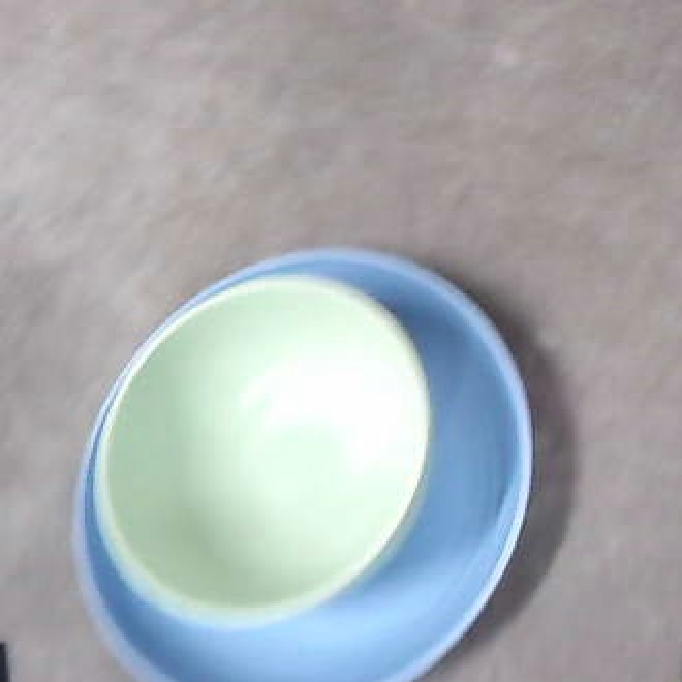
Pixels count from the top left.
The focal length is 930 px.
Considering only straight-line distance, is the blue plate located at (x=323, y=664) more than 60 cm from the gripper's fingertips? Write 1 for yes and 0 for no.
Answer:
0
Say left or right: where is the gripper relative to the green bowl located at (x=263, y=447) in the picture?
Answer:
right
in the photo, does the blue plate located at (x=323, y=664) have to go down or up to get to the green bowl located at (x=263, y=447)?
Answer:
up
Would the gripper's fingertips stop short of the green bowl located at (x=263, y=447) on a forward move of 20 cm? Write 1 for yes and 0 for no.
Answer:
1
